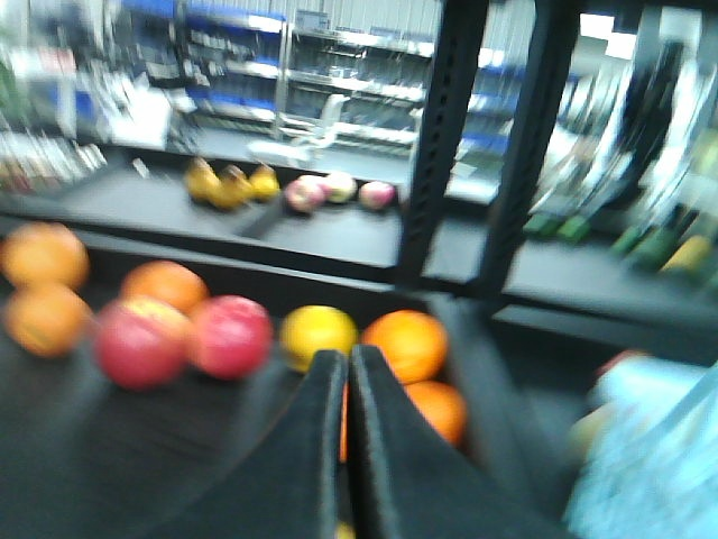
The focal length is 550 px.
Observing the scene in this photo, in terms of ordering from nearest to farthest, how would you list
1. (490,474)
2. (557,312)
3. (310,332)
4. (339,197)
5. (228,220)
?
(490,474) < (310,332) < (557,312) < (228,220) < (339,197)

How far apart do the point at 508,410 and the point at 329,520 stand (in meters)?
0.545

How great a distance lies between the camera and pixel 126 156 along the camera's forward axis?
152.6 centimetres

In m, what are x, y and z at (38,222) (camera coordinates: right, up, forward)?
(-0.486, 0.038, 0.878)

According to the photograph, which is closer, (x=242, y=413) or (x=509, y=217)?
(x=242, y=413)

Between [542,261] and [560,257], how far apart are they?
9.5 centimetres

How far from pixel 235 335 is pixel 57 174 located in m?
0.862

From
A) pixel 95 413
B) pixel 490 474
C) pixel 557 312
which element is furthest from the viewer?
pixel 557 312

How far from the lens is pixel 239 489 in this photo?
68 millimetres

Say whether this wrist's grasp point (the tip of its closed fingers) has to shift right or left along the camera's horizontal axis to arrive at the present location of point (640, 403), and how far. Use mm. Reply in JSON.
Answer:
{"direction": "right", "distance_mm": 236}

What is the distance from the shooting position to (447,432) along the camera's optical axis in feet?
1.771

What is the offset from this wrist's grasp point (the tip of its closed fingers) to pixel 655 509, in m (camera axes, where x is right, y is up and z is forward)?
(0.223, -0.160, 0.284)

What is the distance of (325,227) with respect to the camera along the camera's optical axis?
1.304m

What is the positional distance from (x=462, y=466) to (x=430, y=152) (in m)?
0.731

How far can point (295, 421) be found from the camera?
0.280ft

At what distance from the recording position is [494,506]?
6.4 cm

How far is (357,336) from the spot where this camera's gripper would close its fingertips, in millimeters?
698

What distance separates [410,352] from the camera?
65.3 cm

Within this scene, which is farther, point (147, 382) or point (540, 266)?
point (540, 266)

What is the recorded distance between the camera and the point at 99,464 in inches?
19.03

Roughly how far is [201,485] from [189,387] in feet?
0.489

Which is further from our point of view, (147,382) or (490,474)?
(147,382)

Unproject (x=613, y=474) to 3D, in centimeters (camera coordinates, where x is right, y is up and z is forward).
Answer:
(22.8, -19.5, 48.0)

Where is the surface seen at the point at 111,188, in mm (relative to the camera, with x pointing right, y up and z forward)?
(-565, 142, 1332)

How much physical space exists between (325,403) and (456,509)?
0.032 m

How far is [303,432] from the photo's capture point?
0.082m

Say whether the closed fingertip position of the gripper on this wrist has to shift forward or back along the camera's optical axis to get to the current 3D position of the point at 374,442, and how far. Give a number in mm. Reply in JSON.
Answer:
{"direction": "back", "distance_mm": 40}
